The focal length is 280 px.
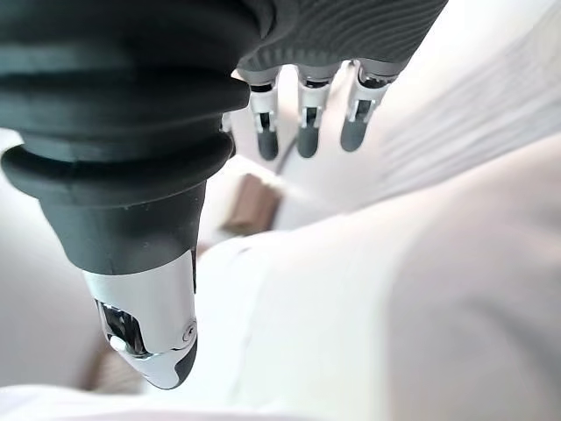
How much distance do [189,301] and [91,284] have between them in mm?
25

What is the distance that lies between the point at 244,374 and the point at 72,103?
0.57m

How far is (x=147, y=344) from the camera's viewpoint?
0.248 feet

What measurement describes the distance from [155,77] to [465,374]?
0.34 m

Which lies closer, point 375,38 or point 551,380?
point 375,38

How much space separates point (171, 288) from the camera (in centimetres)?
7.1

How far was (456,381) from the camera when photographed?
259 mm

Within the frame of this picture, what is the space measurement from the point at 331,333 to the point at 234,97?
372 millimetres

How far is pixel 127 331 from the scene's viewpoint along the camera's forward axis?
2.84 inches

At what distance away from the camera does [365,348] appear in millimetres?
326

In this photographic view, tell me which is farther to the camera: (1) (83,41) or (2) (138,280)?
(2) (138,280)

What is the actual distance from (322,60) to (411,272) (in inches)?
11.72

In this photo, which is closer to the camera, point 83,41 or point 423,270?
point 83,41

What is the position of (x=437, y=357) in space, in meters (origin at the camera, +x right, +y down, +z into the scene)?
(0.166, 0.132, 0.273)

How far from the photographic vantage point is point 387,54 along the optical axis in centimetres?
9.4

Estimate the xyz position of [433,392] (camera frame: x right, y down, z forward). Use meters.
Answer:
(0.157, 0.161, 0.264)

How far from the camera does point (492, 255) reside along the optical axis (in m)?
0.29

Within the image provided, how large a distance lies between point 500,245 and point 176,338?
34.3cm

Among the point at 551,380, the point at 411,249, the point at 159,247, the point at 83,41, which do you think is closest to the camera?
the point at 83,41

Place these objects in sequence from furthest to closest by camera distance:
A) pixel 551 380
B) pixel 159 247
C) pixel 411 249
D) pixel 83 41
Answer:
pixel 411 249 > pixel 551 380 > pixel 159 247 > pixel 83 41

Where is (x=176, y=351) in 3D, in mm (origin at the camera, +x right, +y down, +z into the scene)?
(-27, 38, 82)

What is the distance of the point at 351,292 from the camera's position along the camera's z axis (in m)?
0.38

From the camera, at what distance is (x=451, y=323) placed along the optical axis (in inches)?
10.99
